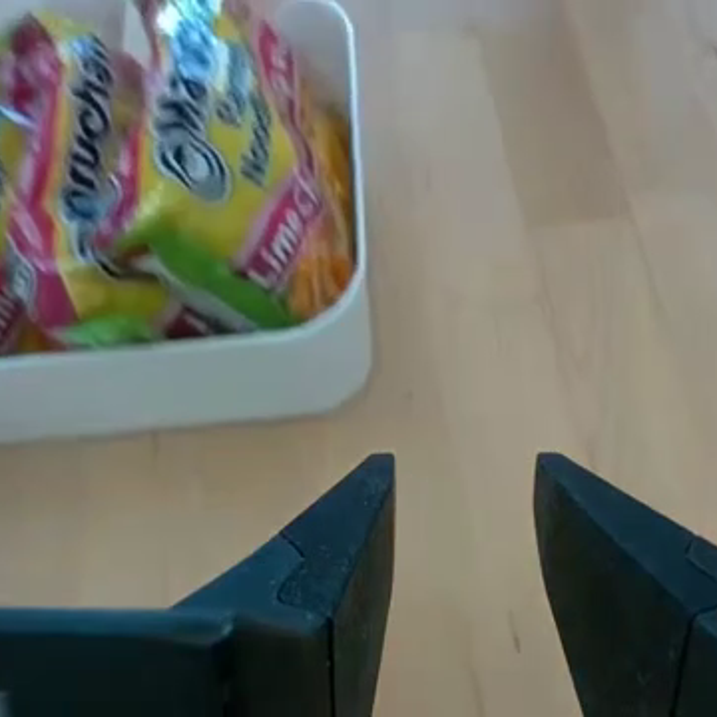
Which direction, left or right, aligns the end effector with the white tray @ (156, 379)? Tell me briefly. Left, that's it.
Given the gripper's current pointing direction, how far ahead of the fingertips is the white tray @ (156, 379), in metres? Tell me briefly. Roughly 0.092m.
